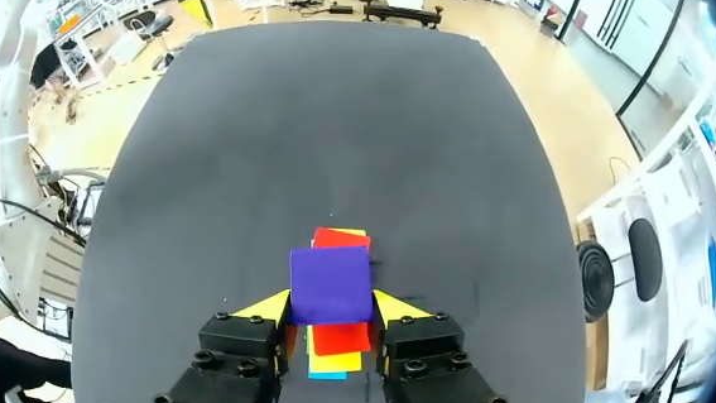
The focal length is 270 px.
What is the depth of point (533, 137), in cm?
34.4
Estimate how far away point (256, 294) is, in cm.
23.4
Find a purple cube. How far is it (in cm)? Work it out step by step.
Position in the image: (331, 288)
Edges: (290, 287), (370, 284)
Apparent span = √((370 - 290)² + (287 - 284)²) = 80 px
Physical span ≈ 2.9 cm
Depth = focal length × physical span / apparent span = 270 × 2.9 / 80 = 9.8 cm
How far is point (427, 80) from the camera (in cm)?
39.0
